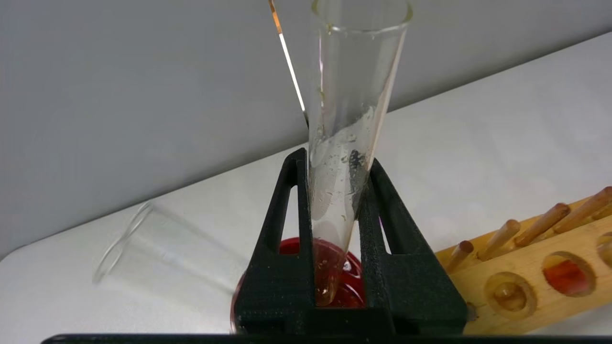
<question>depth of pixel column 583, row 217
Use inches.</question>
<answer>Around 7.0 in.</answer>
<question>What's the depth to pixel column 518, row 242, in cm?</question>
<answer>The camera is 18.6 cm from pixel column 518, row 242.</answer>
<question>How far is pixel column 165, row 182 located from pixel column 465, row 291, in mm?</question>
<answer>301 mm or so.</answer>
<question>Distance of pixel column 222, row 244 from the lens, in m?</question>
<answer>The depth is 0.298 m.</answer>
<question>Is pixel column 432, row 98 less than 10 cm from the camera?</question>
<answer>no</answer>
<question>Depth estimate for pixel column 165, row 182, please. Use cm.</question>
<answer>The depth is 33.9 cm.</answer>
